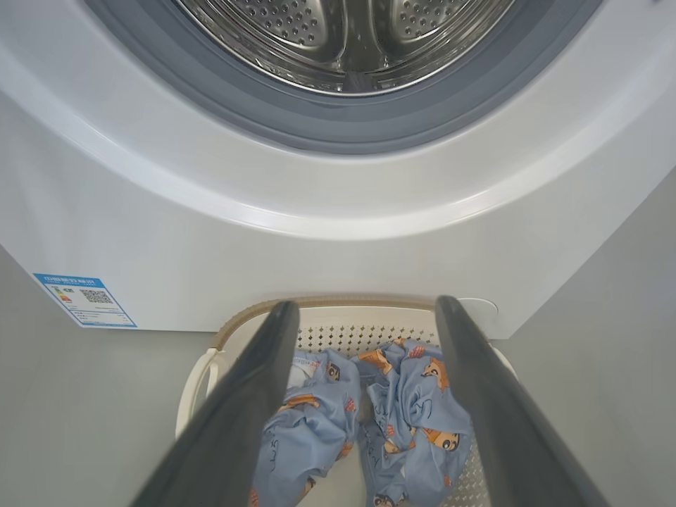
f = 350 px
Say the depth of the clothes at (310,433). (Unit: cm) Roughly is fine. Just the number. 33
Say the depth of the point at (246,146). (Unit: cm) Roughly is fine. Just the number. 27
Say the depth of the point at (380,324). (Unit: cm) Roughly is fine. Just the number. 41
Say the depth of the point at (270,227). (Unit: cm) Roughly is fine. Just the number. 32
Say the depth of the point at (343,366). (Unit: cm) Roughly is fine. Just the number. 40
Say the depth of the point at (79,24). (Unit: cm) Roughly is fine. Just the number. 21
